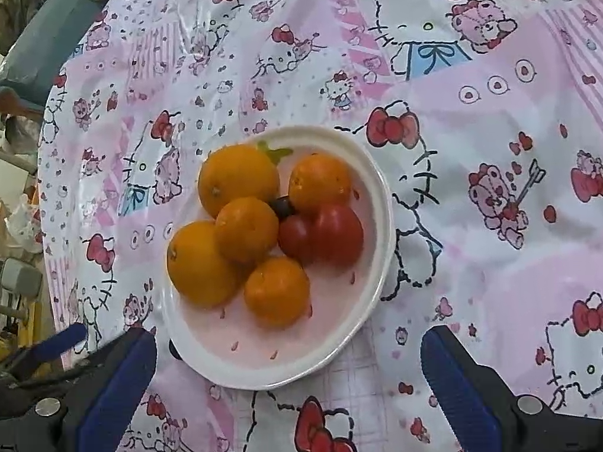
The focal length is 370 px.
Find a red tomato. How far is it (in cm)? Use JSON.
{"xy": [337, 229], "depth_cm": 22.2}
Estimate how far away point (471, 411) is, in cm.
7.4
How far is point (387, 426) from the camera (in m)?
0.181
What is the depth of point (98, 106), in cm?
47.9
